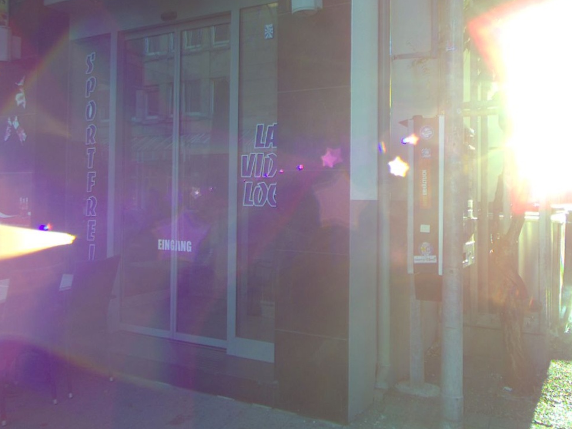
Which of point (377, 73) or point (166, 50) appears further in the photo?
point (166, 50)

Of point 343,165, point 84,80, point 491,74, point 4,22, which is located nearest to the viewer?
point 343,165

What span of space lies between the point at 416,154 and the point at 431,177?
0.59 feet

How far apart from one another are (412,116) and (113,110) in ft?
8.47

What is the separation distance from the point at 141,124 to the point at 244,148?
251cm

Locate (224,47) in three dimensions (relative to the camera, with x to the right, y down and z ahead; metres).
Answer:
(-0.75, -1.98, 7.04)

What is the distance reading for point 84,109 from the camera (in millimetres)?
5314

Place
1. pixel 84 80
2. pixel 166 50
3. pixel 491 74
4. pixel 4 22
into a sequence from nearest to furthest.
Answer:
1. pixel 4 22
2. pixel 84 80
3. pixel 491 74
4. pixel 166 50

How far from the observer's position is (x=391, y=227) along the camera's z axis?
4144 millimetres

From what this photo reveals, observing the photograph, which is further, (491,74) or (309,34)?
(491,74)

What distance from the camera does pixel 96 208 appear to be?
5.31m

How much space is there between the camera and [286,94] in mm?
3840

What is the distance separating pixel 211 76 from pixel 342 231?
12.7ft

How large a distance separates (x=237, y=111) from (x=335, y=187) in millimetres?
1187

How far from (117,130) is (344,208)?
7.87ft

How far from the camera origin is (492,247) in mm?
5701

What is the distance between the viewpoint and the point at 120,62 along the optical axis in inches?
199

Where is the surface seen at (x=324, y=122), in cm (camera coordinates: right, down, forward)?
(24, -57, 377)

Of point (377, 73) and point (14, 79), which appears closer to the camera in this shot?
point (377, 73)

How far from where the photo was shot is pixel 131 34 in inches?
200

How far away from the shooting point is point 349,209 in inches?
146

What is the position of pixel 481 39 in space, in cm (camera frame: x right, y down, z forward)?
(178, -154, 546)

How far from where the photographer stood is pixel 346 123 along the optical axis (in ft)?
12.1
